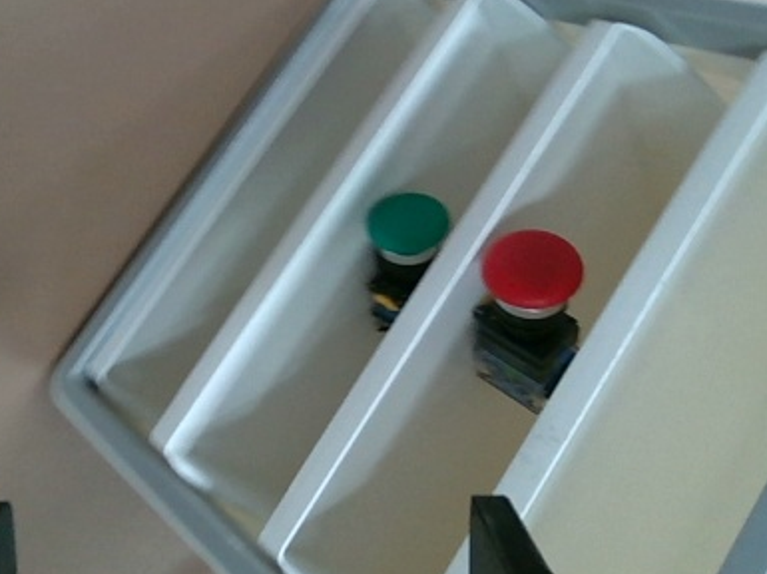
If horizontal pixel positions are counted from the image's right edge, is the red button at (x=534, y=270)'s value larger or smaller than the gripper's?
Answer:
smaller
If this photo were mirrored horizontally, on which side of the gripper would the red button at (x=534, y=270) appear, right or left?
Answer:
left
